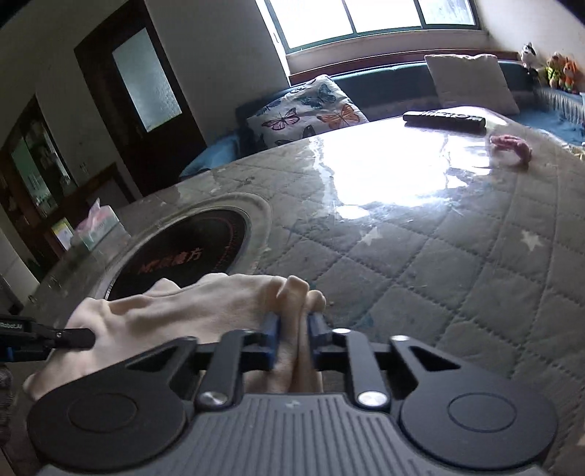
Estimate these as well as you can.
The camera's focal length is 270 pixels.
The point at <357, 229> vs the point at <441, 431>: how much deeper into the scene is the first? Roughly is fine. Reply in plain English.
Along the optical axis, the point at <357, 229> lies beyond the point at <441, 431> by 207 millimeters.
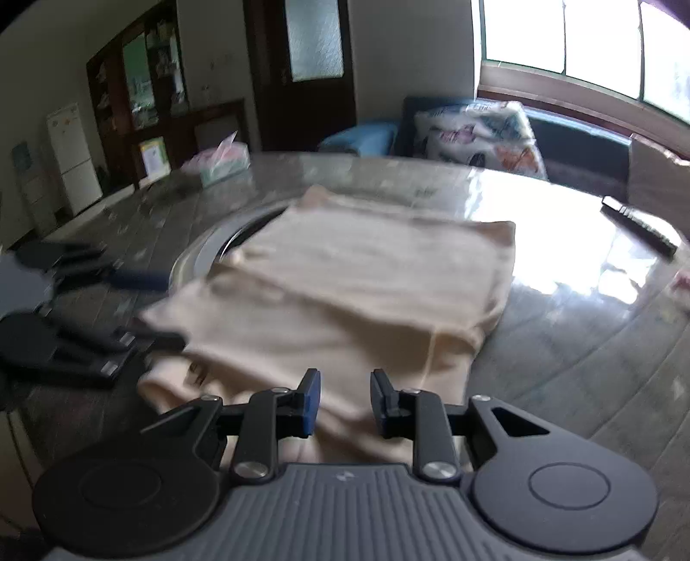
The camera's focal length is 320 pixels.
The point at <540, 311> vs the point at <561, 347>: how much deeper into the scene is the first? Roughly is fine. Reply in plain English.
Along the optical axis, the point at <540, 311> lies beyond the point at <561, 347> by 32 millimeters.
